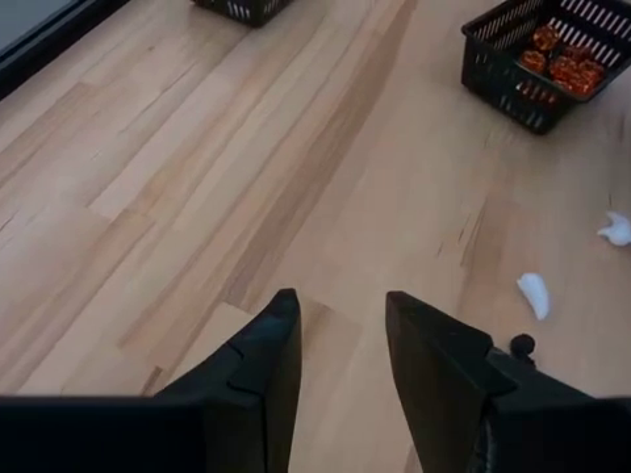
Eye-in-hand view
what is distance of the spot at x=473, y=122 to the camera approximately 36.3 centimeters
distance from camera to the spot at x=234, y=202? approximately 30.6 centimeters
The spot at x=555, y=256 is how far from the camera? approximately 29.6 centimeters
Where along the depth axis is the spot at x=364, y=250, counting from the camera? approximately 29.1 centimeters
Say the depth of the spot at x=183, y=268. approximately 27.7 centimeters
